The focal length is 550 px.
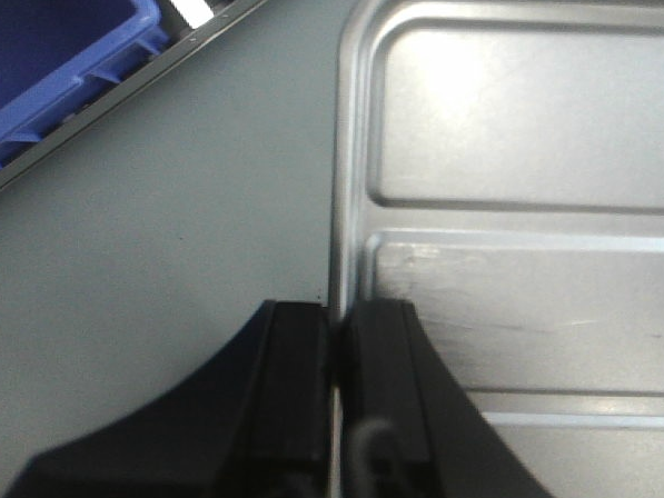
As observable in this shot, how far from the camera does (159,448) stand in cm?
6.3

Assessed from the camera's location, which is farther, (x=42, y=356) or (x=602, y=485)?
(x=42, y=356)

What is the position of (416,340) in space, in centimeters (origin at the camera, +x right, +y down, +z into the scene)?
(1.5, 1.6, 9.8)

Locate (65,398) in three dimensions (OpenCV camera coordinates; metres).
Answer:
(-0.485, 0.271, 1.015)

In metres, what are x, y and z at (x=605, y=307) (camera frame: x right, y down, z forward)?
(0.066, 0.014, 0.135)

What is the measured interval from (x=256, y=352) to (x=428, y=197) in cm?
5.2

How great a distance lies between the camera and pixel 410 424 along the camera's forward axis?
7.5 centimetres

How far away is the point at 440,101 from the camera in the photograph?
4.58 inches

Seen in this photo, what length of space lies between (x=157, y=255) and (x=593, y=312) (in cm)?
95.6

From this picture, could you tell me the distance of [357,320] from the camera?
103mm

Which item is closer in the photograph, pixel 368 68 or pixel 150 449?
pixel 150 449

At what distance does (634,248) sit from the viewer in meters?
0.131

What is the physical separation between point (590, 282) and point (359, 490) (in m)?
0.089

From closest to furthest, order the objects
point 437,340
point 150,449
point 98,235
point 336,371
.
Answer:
point 150,449 → point 336,371 → point 437,340 → point 98,235

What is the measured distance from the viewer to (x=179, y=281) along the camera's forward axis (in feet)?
3.327

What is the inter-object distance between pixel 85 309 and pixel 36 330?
0.095 metres

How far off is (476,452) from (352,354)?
3.0 cm

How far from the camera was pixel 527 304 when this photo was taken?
13.4 cm

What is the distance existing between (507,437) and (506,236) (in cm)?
4.9

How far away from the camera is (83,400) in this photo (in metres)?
1.015

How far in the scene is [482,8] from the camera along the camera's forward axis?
4.26 inches

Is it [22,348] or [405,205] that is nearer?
[405,205]

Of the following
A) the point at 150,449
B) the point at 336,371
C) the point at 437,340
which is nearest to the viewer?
the point at 150,449
